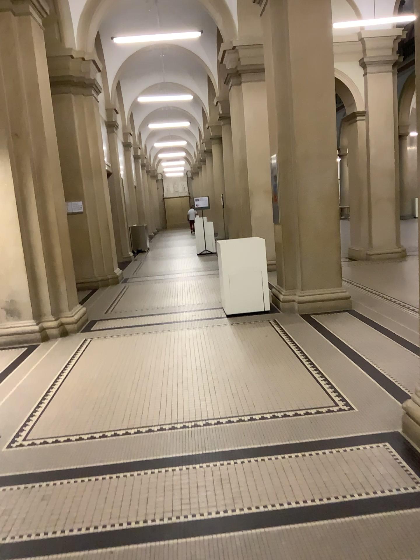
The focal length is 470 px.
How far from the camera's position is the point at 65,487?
103 inches

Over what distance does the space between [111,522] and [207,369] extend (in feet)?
6.79

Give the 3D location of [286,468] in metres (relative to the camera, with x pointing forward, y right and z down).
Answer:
(2.60, 0.42, 1.06)

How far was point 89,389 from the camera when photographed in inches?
158

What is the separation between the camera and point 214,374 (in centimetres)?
414

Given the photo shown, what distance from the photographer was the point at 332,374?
389 cm

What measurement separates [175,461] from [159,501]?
0.37m

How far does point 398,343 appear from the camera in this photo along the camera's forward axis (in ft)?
14.5

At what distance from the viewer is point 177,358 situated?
4.63 m

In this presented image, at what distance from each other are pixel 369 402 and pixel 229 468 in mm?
1236

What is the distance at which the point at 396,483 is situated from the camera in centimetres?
237

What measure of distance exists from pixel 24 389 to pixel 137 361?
1077 millimetres

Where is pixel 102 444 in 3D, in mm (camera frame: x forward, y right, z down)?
(3061, -710, 1089)

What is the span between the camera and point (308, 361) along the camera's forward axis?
4.25m

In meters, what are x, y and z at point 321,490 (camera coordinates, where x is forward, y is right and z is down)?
(2.38, 0.56, 1.08)

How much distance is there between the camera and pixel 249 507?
7.51ft

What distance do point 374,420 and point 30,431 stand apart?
2.39 meters
